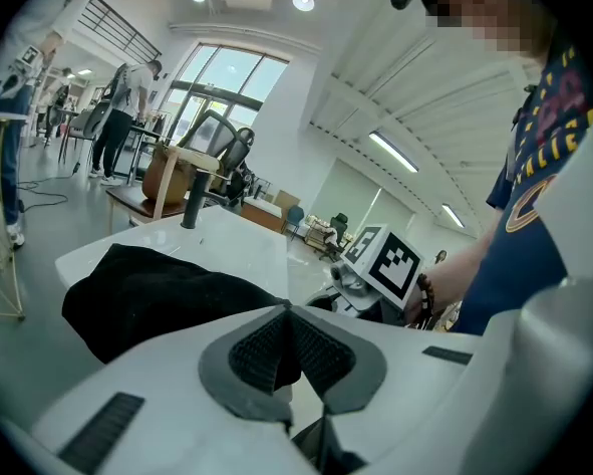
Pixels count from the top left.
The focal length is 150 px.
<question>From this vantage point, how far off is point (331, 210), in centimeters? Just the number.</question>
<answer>431.1</answer>
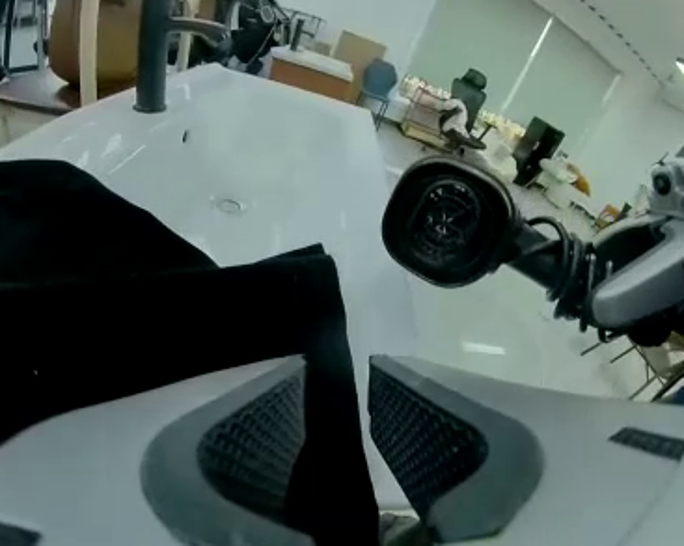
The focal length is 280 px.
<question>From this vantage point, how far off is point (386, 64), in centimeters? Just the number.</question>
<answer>294.8</answer>
